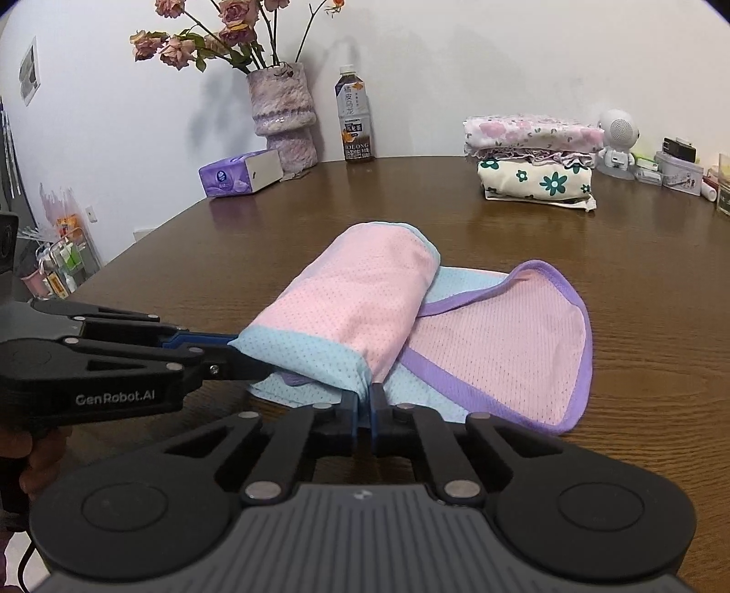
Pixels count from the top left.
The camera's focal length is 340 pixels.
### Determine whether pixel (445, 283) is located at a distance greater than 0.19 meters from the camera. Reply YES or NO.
YES

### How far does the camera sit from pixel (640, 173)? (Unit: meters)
0.448 meters or so.

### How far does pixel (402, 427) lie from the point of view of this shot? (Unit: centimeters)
Looks like 9.4 centimeters.

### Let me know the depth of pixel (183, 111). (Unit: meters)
Pixel (183, 111) sits about 0.770 meters away.

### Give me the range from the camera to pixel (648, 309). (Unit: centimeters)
Estimated at 19.3 centimeters.

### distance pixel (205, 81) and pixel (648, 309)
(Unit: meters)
It comes to 1.020 meters.

